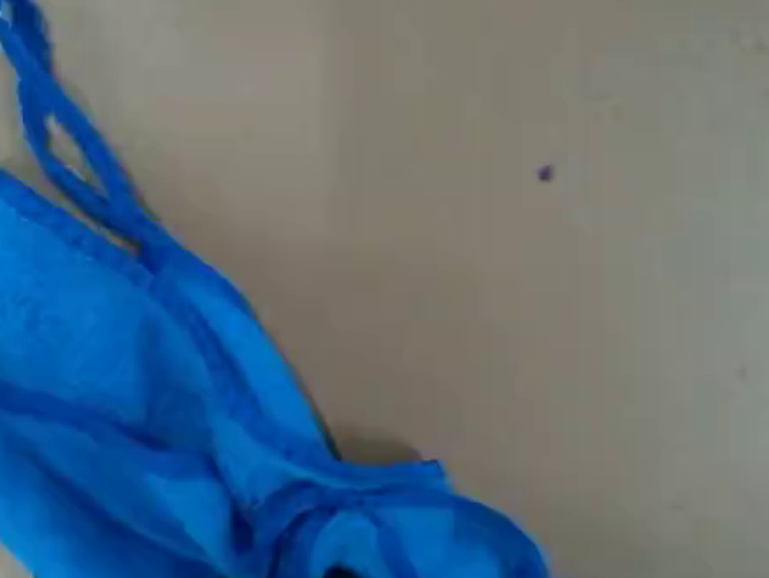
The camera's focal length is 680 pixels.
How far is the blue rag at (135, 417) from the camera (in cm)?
13.1
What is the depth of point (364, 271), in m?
0.142
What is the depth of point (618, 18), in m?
0.130
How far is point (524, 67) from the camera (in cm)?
13.2
